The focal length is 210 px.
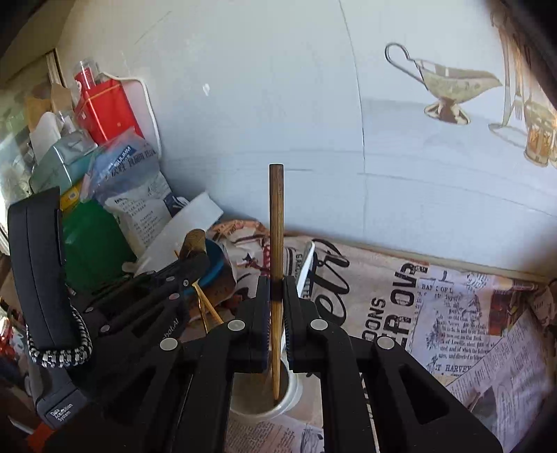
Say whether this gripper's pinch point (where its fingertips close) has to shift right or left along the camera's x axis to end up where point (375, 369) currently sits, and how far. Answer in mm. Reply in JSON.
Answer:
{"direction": "right", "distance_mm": 35}

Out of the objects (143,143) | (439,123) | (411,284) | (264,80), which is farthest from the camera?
(143,143)

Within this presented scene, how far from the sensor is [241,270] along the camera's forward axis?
40.8 cm

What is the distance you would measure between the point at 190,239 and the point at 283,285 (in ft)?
0.325

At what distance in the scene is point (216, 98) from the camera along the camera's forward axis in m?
0.255

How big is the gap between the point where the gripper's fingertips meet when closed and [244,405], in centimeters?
15.4

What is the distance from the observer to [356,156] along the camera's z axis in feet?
0.767

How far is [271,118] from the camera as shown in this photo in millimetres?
248

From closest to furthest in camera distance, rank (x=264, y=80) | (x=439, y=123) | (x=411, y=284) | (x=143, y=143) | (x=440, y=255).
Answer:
(x=439, y=123) < (x=264, y=80) < (x=440, y=255) < (x=411, y=284) < (x=143, y=143)

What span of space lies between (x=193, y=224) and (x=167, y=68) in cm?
25.8

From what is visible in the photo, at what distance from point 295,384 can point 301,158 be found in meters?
0.267

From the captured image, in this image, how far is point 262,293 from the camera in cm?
10.2

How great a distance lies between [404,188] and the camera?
229 mm

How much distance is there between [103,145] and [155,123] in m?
0.112

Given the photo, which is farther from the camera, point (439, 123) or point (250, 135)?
point (250, 135)

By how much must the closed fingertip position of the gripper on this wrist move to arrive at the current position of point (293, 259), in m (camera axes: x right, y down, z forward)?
(0.039, 0.017, 0.263)

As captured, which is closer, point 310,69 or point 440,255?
point 310,69

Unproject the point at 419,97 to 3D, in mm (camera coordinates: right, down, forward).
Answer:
(147, -133, 147)

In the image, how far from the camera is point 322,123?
22.4 centimetres

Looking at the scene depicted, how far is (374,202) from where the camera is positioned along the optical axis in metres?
0.265

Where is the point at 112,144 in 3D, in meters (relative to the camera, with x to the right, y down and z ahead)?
(-0.291, -0.157, 0.288)

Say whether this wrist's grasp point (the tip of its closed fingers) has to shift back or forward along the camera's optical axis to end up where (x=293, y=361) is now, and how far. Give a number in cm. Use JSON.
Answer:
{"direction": "back", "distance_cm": 6.3}

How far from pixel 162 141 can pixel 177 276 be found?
0.340 meters

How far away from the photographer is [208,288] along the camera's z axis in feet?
1.201

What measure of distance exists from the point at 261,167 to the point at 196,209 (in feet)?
0.378

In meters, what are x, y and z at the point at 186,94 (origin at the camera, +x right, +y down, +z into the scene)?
(-0.133, -0.211, 0.267)

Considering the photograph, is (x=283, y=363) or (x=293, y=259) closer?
(x=283, y=363)
